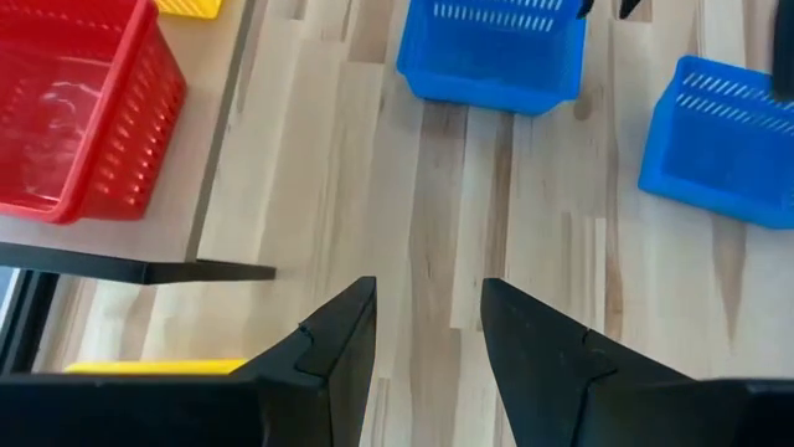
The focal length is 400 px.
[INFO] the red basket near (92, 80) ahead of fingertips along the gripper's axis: 162 mm
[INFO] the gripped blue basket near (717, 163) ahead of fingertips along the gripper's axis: 275 mm
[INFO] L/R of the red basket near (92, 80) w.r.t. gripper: Left
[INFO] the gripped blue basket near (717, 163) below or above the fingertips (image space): Above
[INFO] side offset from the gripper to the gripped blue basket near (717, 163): 286 mm to the right
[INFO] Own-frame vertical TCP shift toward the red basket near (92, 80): Up
